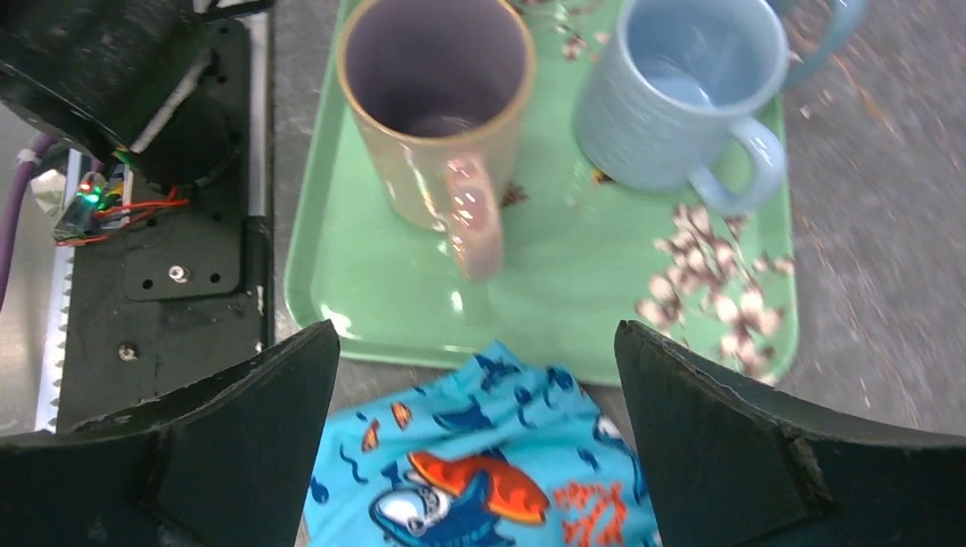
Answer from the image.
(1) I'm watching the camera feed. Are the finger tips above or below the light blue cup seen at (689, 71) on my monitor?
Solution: below
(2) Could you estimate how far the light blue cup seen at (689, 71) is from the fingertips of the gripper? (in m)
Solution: 0.281 m
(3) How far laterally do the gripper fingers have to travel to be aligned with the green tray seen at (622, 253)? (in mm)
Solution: right 92 mm
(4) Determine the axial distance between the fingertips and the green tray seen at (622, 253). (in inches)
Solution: 5.0 in
